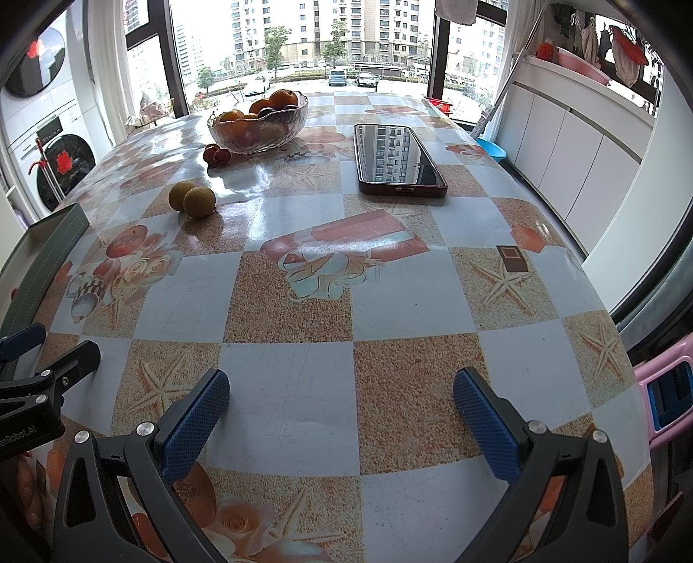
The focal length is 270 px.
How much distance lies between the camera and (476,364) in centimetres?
11.4

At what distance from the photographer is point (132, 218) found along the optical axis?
0.198 meters

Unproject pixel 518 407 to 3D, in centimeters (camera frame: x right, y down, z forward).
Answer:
(8.5, 5.3, 9.8)

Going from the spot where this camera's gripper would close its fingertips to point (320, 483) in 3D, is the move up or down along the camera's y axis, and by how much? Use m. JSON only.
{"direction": "down", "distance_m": 0.037}

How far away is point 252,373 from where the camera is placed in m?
0.114

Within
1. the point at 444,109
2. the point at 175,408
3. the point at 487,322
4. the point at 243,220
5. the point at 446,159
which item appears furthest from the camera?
the point at 444,109

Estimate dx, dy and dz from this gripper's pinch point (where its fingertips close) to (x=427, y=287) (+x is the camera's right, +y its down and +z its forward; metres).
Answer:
(0.047, -0.041, 0.012)

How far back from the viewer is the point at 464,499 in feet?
0.250

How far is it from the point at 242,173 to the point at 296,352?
0.193m

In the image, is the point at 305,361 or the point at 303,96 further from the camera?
the point at 303,96

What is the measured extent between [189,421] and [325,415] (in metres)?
0.055

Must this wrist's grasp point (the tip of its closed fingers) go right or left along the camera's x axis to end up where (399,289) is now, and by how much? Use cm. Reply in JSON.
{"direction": "right", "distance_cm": 3.1}

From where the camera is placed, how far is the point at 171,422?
2.60 inches

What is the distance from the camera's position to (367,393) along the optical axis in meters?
0.108

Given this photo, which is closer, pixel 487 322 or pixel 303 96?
pixel 487 322

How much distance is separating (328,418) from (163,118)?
1.904m

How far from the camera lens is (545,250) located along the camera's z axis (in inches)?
6.21

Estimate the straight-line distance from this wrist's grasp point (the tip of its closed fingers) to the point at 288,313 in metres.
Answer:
0.039

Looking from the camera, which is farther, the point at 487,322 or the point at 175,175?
the point at 175,175

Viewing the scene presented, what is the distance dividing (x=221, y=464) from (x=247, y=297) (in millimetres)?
87

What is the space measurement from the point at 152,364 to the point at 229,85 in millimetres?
3156

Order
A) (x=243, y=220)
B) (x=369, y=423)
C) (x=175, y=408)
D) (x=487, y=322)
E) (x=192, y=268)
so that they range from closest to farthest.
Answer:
(x=175, y=408) → (x=369, y=423) → (x=487, y=322) → (x=192, y=268) → (x=243, y=220)

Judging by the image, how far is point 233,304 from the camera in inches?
5.37

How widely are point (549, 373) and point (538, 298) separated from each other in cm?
5.1

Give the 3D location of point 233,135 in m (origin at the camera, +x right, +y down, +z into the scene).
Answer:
(-0.111, -0.168, 0.225)

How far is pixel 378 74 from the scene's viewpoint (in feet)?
6.986

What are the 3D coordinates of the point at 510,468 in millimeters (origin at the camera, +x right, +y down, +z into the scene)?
(51, 51, 54)
